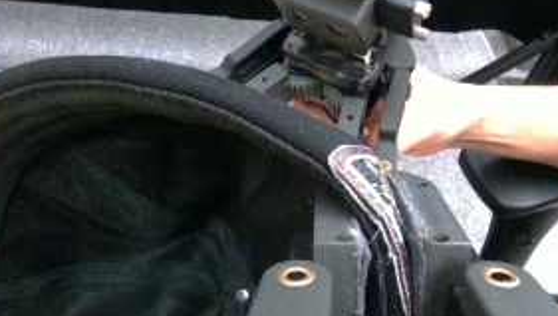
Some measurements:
From where the picture was taken, the spot at pixel (191, 80) is about 9.6 cm away.
Taking depth into account, the spot at pixel (340, 163) and the sweatband at (370, 189) are 0.8 cm apart.
From the lens, the sweatband at (370, 189) is about 8.6 cm away.
In camera coordinates, the spot at pixel (340, 163) has a depth of 8.7 cm.
Of the spot at pixel (118, 203) and the spot at pixel (229, 66), the one farther from the camera is the spot at pixel (229, 66).
